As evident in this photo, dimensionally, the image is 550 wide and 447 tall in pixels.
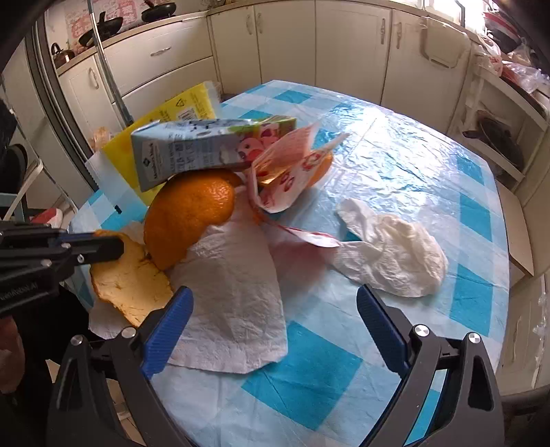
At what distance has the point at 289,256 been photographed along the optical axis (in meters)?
0.154

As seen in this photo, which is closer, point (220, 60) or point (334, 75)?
point (334, 75)

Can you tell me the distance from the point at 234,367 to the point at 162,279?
0.259 feet

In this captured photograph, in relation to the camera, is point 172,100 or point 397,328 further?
point 172,100

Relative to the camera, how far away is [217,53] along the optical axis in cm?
100.5

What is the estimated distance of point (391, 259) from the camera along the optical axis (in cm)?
13.5

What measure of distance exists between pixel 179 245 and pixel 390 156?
0.799 feet

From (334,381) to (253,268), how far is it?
0.088m

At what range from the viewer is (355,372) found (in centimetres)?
10.2

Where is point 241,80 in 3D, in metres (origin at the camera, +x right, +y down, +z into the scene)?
(-0.224, -0.985, 1.130)

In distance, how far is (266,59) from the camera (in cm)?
92.8

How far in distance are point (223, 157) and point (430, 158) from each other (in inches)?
10.49

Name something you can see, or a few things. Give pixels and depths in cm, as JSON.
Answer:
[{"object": "paper towel", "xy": [237, 292], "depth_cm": 12.2}]

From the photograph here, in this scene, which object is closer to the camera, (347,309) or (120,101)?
(347,309)

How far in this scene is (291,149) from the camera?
14.1 cm

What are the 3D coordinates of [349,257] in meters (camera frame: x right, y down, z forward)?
(0.053, 0.019, 0.145)

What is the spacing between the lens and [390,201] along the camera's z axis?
0.180 m

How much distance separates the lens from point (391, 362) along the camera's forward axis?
2.51 inches
